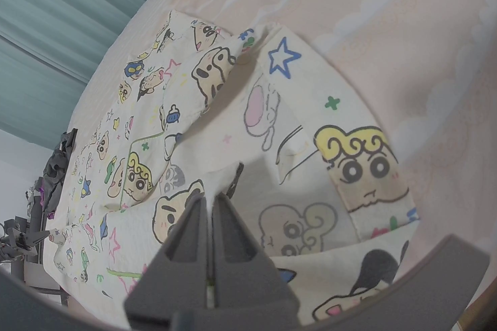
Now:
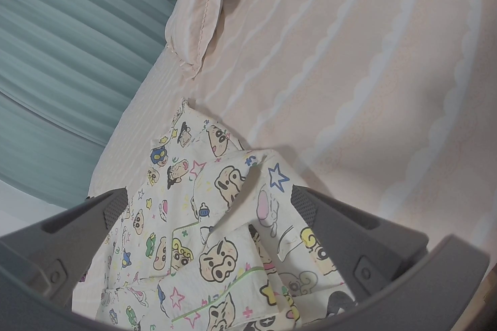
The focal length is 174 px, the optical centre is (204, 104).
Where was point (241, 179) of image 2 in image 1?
[230, 60]
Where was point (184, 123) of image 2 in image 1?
[168, 30]
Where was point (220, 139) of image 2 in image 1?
[208, 33]
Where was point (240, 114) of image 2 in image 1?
[236, 13]
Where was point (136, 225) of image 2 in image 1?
[100, 149]
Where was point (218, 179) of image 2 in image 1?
[197, 67]
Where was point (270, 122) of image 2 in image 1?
[273, 15]
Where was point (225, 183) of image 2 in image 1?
[207, 69]
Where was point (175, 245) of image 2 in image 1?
[132, 161]
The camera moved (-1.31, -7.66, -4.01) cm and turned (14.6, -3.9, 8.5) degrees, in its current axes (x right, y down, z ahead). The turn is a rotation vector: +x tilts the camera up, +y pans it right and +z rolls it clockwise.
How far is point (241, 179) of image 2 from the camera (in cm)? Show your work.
Match in image 1: (230, 60)
Lens distortion: small
Corrected for the turn = (230, 60) rotated by (-14.6, 3.9, -8.5) degrees = (238, 101)
Parallax in y = 101 - 179 = -78 px
Pixels from centre = 101 - 104 = -3 px
Depth = (focal length · move down - pixels from centre · move ahead) / parallax = (174 · (-7.66) - (-3) · (-4.01)) / (-78) = (-1332.84 - 12.03) / (-78) = -1344.87 / (-78) = 17.2 cm
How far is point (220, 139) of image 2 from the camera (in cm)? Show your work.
Match in image 1: (208, 33)
Lens distortion: small
Corrected for the turn = (208, 33) rotated by (-14.6, 3.9, -8.5) degrees = (213, 80)
Parallax in y = 80 - 139 = -59 px
Pixels from centre = 80 - 104 = -24 px
Depth = (focal length · move down - pixels from centre · move ahead) / parallax = (174 · (-7.66) - (-24) · (-4.01)) / (-59) = (-1332.84 - 96.24) / (-59) = -1429.08 / (-59) = 24.2 cm
